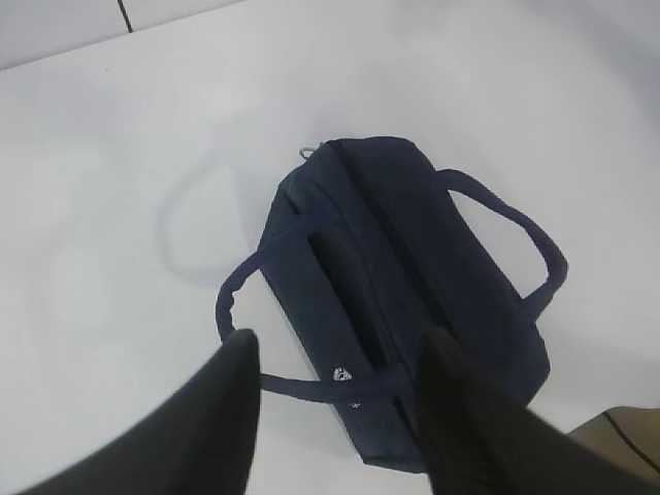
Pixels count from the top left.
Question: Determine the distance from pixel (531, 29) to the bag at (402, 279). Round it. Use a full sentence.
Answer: The Euclidean distance from pixel (531, 29) to the bag at (402, 279) measures 0.38 m.

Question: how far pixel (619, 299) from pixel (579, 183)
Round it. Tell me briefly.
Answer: From pixel (619, 299) to pixel (579, 183) it is 0.12 m.

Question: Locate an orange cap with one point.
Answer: I can't tell, because I don't see any orange cap.

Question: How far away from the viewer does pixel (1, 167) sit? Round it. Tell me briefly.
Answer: The camera depth at pixel (1, 167) is 0.42 m.

